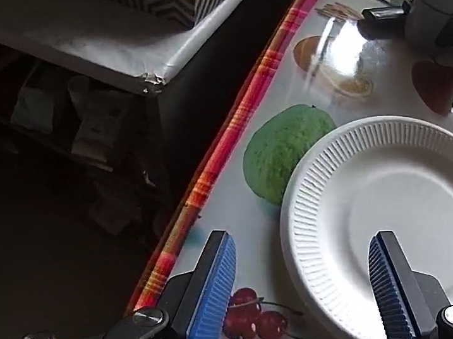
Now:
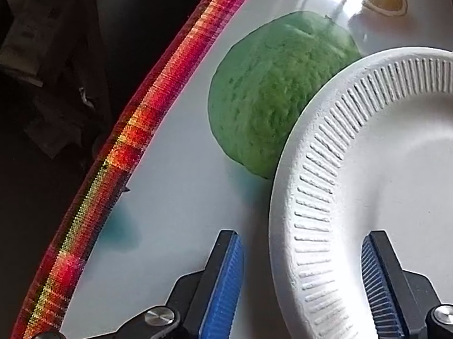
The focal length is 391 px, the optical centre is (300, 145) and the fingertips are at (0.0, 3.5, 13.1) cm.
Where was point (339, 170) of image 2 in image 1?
[321, 196]
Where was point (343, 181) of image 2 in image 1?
[325, 202]
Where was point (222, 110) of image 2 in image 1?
[251, 170]
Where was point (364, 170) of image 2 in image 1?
[338, 195]
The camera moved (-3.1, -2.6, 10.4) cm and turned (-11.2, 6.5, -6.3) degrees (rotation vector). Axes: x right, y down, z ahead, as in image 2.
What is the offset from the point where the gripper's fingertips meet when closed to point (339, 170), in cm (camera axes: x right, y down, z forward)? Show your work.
In image 1: (321, 196)
Lens distortion: small
Without the rotation = (321, 196) rotated by (11.2, -6.5, 6.3) degrees = (275, 119)
Shift in x = 275 - 339 = -64 px
Pixels from centre = 275 - 300 = -25 px
Depth = (focal length * move right - pixels from centre * move ahead) / shift = (391 * (-3.1) - (-25) * 10.4) / (-64) = (-1212.1 - (-260)) / (-64) = -952.1 / (-64) = 14.9 cm
Right of the camera = (x - centre x) * depth / focal length = (339 - 300) * 14.9 / 391 = 1.5 cm
Down from the camera = (y - centre y) * depth / focal length = (170 - 145) * 14.9 / 391 = 1.0 cm
From the fingertips = (right, down, depth) - fingertips = (1.5, 1.0, 14.9) - (0.0, 3.5, 13.1) = (1.5, -2.5, 1.8) cm
Between the fingers? no
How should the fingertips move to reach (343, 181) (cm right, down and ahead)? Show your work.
In image 1: (325, 202)
Lens distortion: small
Without the rotation = (325, 202) rotated by (11.2, -6.5, 6.3) degrees = (278, 125)
Shift in x = 278 - 343 = -65 px
Pixels from centre = 278 - 300 = -22 px
Depth = (focal length * move right - pixels from centre * move ahead) / shift = (391 * (-3.1) - (-22) * 10.4) / (-65) = (-1212.1 - (-228.8)) / (-65) = -983.3 / (-65) = 15.1 cm
Right of the camera = (x - centre x) * depth / focal length = (343 - 300) * 15.1 / 391 = 1.7 cm
Down from the camera = (y - centre y) * depth / focal length = (181 - 145) * 15.1 / 391 = 1.4 cm
From the fingertips = (right, down, depth) - fingertips = (1.7, 1.4, 15.1) - (0.0, 3.5, 13.1) = (1.7, -2.1, 2.0) cm
Between the fingers? no
